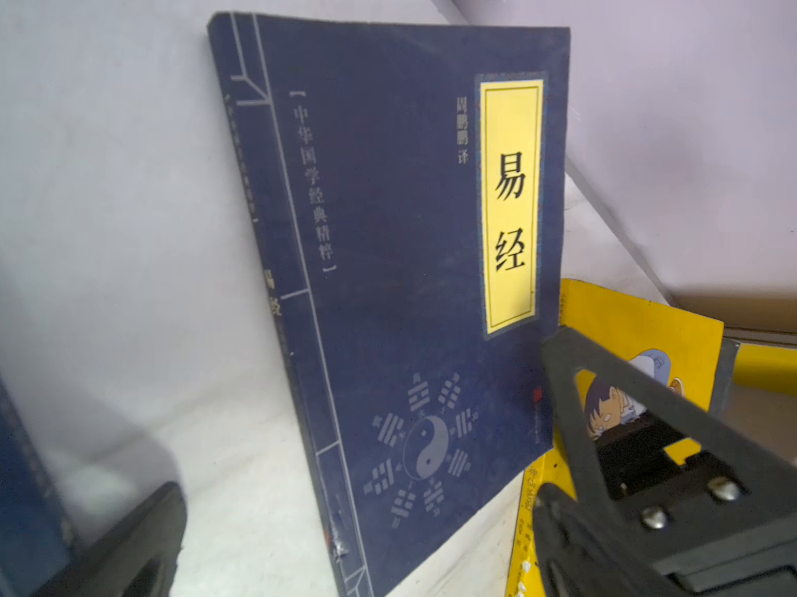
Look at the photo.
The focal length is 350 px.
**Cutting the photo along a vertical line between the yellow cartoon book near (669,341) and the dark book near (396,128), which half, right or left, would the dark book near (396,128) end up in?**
Left.

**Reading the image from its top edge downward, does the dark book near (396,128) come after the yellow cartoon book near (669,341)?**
No.

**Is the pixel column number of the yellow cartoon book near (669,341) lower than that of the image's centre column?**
No.

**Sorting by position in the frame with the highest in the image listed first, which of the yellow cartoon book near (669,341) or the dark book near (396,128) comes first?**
The dark book.

